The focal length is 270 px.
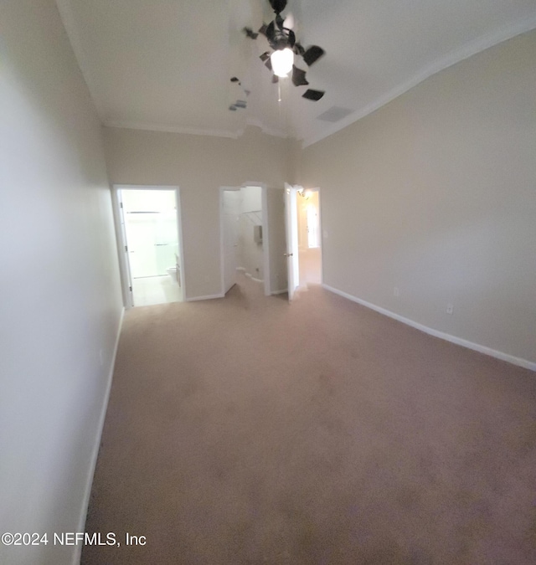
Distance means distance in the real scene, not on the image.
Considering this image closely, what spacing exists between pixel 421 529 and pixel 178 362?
2293 millimetres

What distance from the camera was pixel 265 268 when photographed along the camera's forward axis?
5.29 meters

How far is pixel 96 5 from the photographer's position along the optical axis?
2031 millimetres

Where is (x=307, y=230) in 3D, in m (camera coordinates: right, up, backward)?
(1.59, 2.08, -10.95)

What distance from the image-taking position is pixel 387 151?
143 inches

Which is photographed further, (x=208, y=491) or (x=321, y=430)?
(x=321, y=430)

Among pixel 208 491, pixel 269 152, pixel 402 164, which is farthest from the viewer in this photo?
pixel 269 152

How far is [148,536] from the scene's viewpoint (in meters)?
1.24

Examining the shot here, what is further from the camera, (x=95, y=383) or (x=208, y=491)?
(x=95, y=383)

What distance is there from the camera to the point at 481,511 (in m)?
1.31

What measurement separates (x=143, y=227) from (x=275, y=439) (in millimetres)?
7034

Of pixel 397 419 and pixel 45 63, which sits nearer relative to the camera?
pixel 45 63

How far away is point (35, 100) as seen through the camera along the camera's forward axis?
1254mm

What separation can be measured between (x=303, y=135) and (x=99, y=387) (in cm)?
507

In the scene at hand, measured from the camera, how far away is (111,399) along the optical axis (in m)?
2.25

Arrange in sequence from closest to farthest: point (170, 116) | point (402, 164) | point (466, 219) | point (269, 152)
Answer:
point (466, 219), point (402, 164), point (170, 116), point (269, 152)

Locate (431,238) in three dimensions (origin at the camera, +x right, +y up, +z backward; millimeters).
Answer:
(1896, 504, -3170)

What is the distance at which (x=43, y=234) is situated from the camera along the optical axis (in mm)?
1184

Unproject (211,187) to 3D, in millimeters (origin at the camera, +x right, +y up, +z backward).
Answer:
(-1000, 1673, -4840)

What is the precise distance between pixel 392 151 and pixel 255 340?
9.80ft

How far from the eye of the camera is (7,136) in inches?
37.1

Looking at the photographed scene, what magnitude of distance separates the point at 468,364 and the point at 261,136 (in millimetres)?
4693

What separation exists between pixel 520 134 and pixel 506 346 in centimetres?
190
